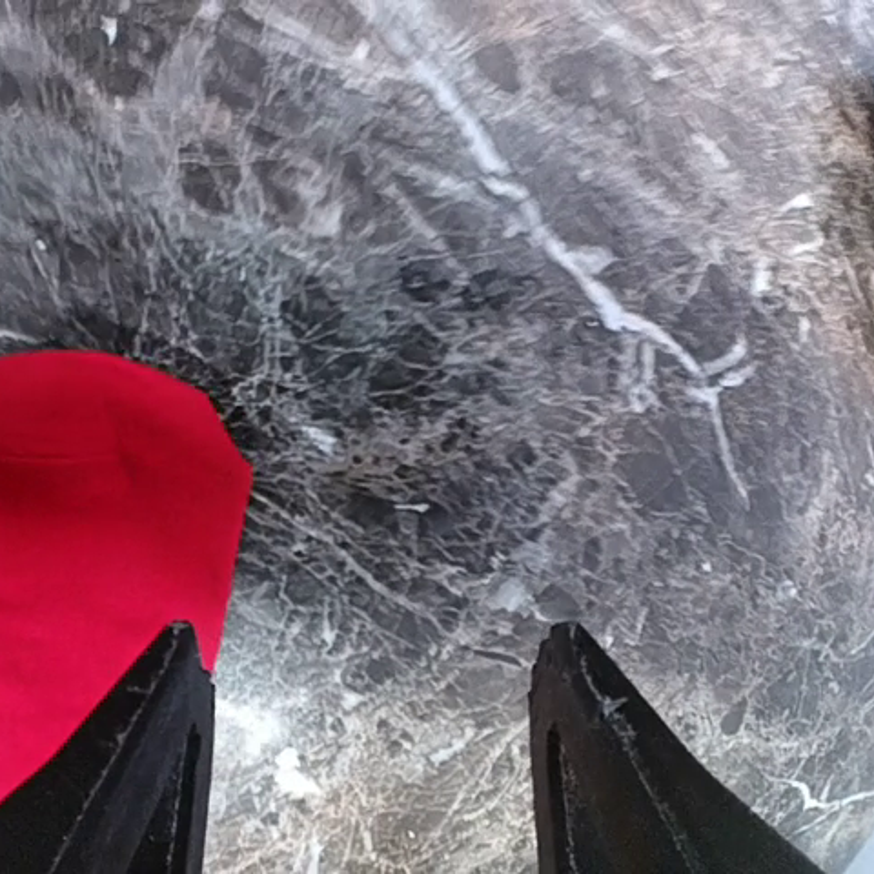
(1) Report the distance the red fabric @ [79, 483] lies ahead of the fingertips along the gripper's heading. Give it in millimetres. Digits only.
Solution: 52
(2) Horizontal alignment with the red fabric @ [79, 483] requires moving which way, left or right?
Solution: left
